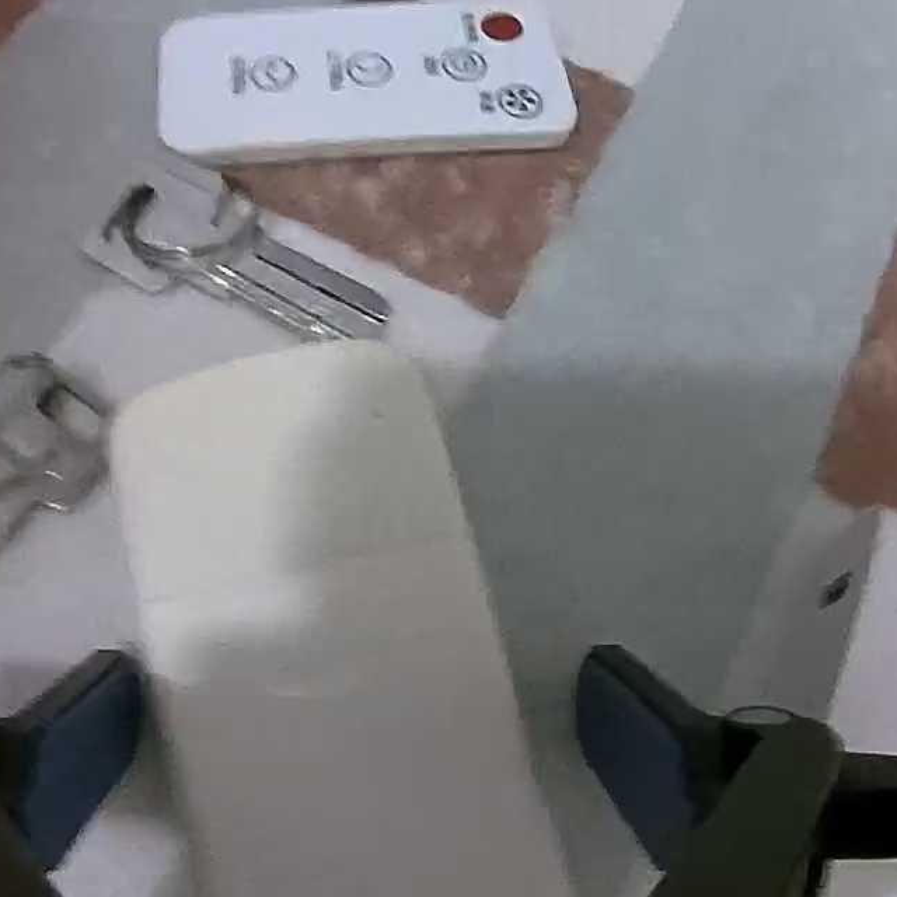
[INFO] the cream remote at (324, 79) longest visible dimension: 8.4 cm
